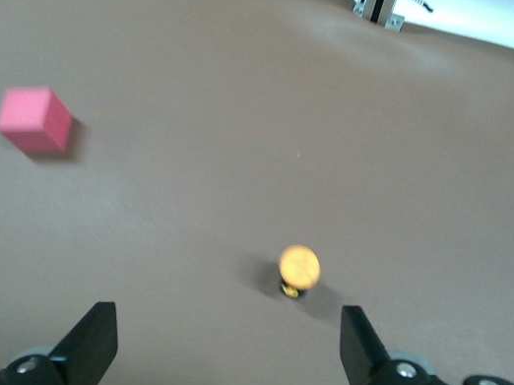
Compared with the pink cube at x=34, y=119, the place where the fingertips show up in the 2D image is lower.
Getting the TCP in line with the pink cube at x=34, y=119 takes 26.0 cm left and 11.3 cm up.
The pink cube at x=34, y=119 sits 46.8 cm from the camera.
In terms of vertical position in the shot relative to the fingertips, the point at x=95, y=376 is further down.
